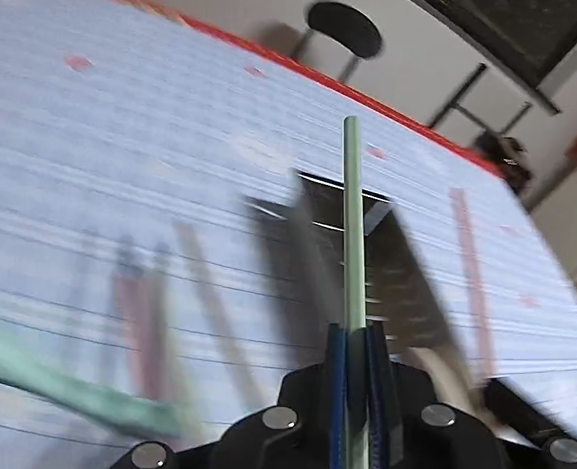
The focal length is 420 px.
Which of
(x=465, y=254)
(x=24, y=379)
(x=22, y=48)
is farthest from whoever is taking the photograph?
(x=465, y=254)

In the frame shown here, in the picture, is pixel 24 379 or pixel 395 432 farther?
pixel 24 379

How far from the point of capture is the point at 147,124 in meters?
0.311

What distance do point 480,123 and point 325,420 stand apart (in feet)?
5.797

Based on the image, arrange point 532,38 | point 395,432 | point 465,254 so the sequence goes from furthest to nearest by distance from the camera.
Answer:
point 532,38 > point 465,254 > point 395,432

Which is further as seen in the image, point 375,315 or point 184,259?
point 375,315

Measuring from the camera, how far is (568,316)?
0.494 metres

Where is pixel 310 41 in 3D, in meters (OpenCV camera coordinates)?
(0.052, -0.603, 1.206)

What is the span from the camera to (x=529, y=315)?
0.430 m

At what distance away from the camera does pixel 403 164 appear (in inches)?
20.57

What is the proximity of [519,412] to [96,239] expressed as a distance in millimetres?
236

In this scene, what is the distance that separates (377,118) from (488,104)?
3.974ft

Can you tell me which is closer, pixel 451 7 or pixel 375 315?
pixel 375 315

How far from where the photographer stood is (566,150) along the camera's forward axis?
5.753ft

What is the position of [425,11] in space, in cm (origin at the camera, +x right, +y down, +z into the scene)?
(43.8, -76.2, 120.7)

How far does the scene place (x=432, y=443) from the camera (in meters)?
0.071

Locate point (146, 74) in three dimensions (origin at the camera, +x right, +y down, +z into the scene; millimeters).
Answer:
(-138, -149, 358)

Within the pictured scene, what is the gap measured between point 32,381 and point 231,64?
0.409 m

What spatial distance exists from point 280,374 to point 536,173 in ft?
6.903

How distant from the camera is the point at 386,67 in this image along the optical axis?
1.363 m

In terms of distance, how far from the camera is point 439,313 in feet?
0.896

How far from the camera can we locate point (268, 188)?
1.099 ft

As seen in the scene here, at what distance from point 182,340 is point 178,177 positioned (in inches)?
5.06
